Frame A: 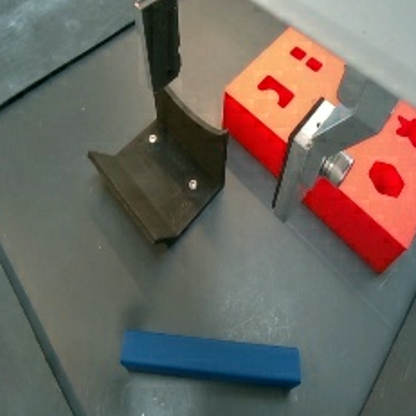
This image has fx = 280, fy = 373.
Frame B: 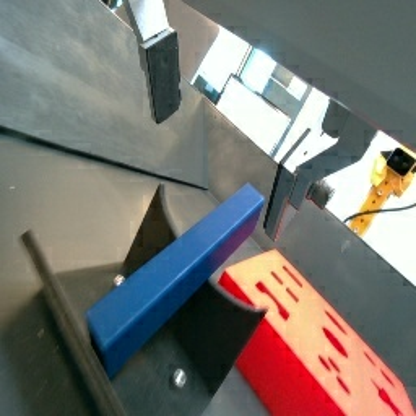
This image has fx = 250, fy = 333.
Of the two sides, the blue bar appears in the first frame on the left.
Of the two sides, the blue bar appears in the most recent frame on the left.
